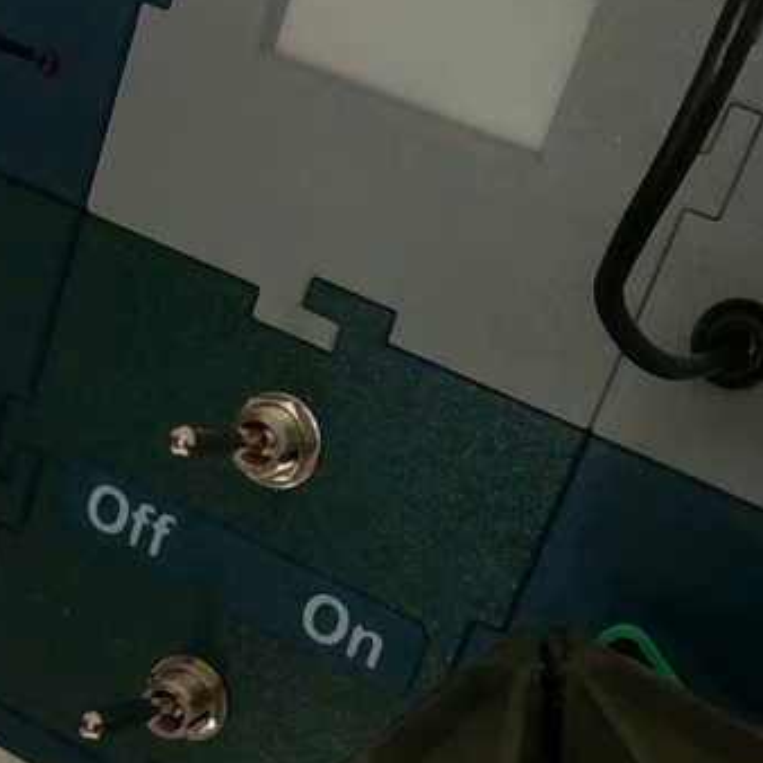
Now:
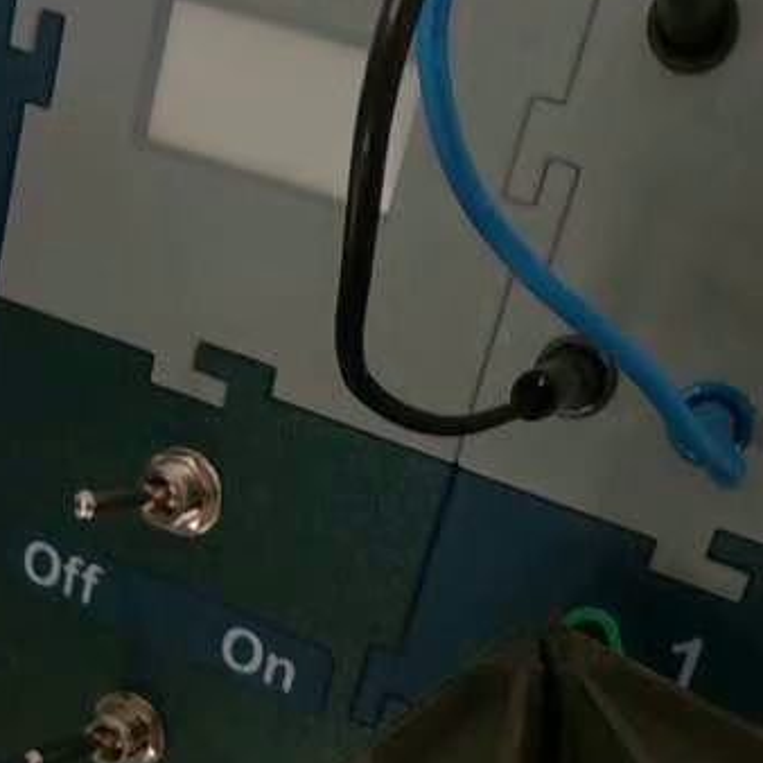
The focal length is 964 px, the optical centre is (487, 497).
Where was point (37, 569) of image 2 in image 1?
[102, 515]
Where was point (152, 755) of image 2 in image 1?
[212, 727]
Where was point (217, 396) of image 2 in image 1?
[327, 338]
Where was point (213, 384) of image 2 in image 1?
[323, 326]
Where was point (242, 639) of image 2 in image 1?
[326, 607]
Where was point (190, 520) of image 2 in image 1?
[283, 472]
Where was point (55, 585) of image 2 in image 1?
[120, 534]
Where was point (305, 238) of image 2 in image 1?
[445, 171]
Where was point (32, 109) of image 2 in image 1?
[149, 10]
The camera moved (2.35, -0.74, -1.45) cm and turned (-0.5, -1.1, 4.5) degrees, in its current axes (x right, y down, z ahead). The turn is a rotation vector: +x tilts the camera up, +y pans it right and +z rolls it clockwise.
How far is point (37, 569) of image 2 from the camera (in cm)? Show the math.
Same point in image 1: (102, 515)
Lens distortion: small
Corrected for the turn = (102, 515) rotated by (0.5, 1.1, -4.5) degrees = (126, 536)
Shift in x = 126 - 37 = 89 px
Pixels from centre = 126 - 487 = -361 px
Depth = (focal length × move right - pixels from centre × move ahead) / shift = (964 × 2.35 - (-361) × (-1.45)) / 89 = (2265.4 - 523.45) / 89 = 1741.95 / 89 = 19.6 cm
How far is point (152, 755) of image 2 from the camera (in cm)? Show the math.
Same point in image 1: (212, 727)
Lens distortion: small
Corrected for the turn = (212, 727) rotated by (0.5, 1.1, -4.5) degrees = (251, 737)
Shift in x = 251 - 152 = 99 px
Pixels from centre = 251 - 487 = -236 px
Depth = (focal length × move right - pixels from centre × move ahead) / shift = (964 × 2.35 - (-236) × (-1.45)) / 99 = (2265.4 - 342.2) / 99 = 1923.2 / 99 = 19.4 cm
